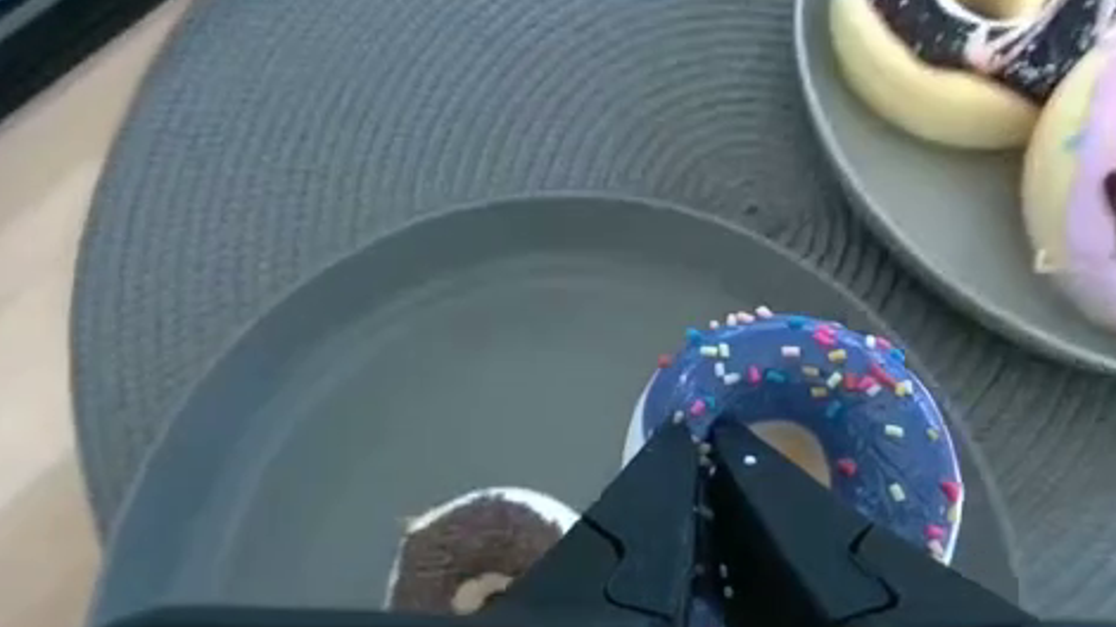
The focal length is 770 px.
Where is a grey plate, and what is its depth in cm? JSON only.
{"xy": [435, 378], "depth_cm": 19.0}
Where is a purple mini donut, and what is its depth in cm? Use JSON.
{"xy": [815, 381], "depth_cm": 11.1}
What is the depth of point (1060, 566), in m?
0.180
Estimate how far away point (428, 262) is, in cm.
19.1
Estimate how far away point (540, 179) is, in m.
0.216
